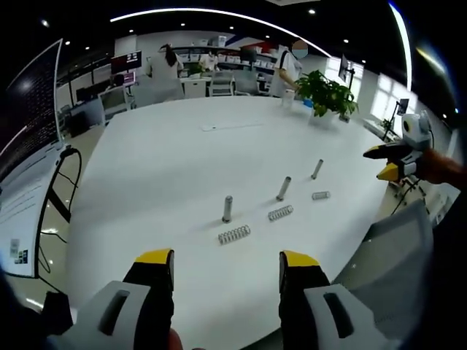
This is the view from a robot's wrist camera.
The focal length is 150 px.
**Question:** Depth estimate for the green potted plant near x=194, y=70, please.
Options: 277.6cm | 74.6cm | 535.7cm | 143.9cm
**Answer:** 277.6cm

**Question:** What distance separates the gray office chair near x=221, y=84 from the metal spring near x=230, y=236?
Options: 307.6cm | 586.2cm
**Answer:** 307.6cm

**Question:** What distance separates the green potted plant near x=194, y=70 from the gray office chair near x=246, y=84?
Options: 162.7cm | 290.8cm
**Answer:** 162.7cm

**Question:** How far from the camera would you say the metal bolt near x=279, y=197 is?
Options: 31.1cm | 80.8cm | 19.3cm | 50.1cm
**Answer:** 31.1cm

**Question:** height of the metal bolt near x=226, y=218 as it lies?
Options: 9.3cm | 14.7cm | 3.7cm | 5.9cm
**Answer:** 5.9cm

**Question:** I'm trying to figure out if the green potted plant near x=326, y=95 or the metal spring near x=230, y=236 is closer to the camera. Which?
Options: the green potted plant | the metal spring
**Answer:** the metal spring

